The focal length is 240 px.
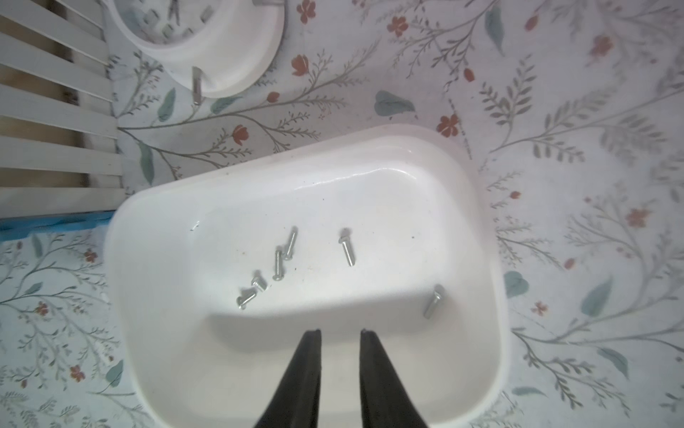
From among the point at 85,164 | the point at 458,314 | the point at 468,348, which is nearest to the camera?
the point at 468,348

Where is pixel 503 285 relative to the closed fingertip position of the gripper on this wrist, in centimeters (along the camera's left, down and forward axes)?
(-8.5, -1.4, 2.9)

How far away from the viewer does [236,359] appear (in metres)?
0.229

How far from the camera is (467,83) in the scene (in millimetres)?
179

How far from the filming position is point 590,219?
17.4cm

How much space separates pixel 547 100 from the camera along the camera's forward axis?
0.565 ft

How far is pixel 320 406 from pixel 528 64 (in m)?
0.270

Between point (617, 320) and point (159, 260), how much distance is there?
353mm

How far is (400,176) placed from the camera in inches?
7.41

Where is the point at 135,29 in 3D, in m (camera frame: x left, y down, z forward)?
(0.137, -0.113, 0.161)

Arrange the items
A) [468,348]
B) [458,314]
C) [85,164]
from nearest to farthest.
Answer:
1. [468,348]
2. [458,314]
3. [85,164]

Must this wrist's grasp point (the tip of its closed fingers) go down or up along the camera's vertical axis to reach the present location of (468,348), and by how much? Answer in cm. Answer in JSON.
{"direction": "down", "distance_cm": 3.5}

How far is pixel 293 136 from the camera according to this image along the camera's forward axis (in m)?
0.203

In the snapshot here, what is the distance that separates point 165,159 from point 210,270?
0.346ft

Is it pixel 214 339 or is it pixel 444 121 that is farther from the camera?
pixel 214 339

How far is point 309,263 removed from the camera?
207mm

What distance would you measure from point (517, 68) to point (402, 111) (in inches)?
3.34

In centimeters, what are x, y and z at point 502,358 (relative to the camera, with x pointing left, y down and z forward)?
(-8.7, 7.4, 12.7)

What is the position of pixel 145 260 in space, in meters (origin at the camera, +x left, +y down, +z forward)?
(0.147, 0.036, 0.181)

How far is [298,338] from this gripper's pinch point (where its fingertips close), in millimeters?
141

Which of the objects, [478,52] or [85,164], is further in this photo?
[85,164]

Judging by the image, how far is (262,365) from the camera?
0.737 ft

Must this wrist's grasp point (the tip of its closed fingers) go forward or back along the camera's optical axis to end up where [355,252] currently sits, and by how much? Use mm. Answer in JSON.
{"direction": "forward", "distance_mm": 105}

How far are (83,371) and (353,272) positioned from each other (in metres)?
0.319

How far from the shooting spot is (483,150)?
0.181 metres
